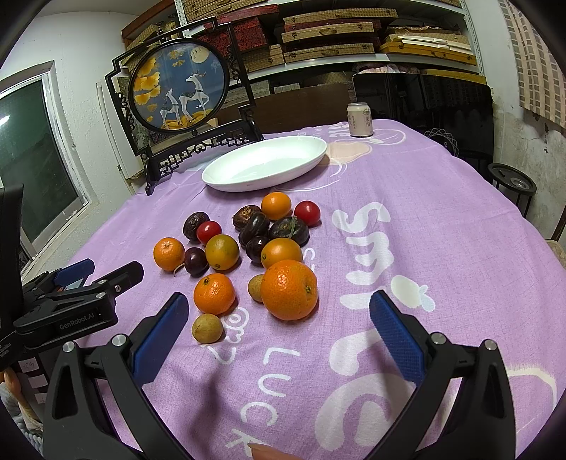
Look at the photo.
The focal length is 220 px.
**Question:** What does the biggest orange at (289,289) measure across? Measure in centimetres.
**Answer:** 4.0 cm

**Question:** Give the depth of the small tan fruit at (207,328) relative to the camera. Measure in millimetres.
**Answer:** 146 mm

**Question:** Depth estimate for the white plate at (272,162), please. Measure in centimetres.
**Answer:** 45.8 cm

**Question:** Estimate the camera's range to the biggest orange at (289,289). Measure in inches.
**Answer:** 5.6 in

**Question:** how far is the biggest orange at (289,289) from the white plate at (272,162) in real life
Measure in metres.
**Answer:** 0.369 m

